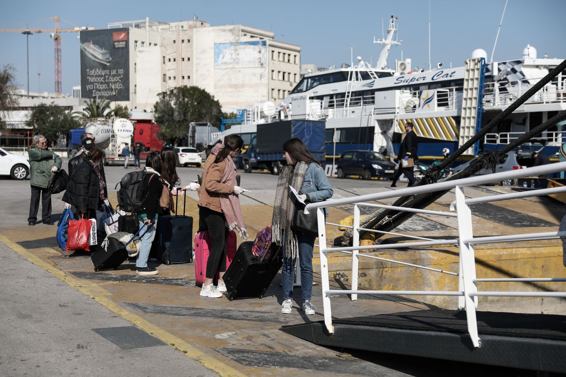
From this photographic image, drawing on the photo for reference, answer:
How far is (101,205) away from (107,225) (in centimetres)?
51

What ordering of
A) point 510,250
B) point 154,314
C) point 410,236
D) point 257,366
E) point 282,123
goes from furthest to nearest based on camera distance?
point 282,123
point 510,250
point 410,236
point 154,314
point 257,366

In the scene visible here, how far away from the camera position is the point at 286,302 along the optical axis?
6.01 metres

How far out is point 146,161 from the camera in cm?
763

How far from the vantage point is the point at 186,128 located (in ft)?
255

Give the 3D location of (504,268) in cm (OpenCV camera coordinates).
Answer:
(332, 120, 892)

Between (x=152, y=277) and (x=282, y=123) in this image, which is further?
(x=282, y=123)

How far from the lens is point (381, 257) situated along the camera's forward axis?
8233 millimetres

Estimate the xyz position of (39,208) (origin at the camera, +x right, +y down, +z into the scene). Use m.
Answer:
(-5.73, 0.46, 14.06)

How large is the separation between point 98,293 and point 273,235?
207 centimetres

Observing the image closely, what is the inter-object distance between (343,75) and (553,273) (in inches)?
1093

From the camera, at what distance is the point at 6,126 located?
234 ft

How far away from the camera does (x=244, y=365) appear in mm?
4390

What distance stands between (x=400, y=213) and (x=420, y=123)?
20.7 meters

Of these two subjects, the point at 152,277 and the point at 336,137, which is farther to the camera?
the point at 336,137

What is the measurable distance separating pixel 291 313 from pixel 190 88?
75.4 meters

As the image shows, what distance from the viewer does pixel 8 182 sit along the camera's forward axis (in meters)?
20.8

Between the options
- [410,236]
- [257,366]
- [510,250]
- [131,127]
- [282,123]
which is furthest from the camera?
[131,127]

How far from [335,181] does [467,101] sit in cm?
766

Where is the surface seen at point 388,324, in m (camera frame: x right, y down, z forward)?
(0.82, 1.06, 4.63)

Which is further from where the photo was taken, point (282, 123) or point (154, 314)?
point (282, 123)

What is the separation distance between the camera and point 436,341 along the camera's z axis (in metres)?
4.08

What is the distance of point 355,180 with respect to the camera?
25562 mm
